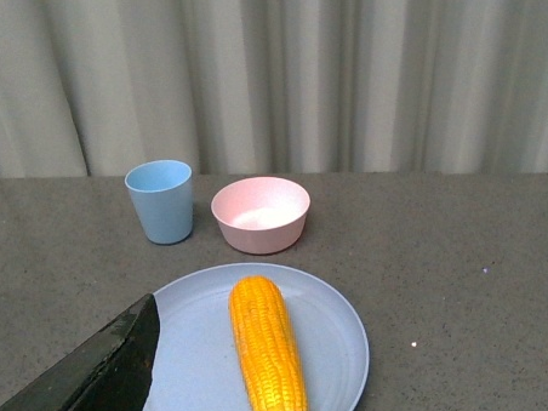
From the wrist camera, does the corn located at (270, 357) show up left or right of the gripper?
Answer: Left.
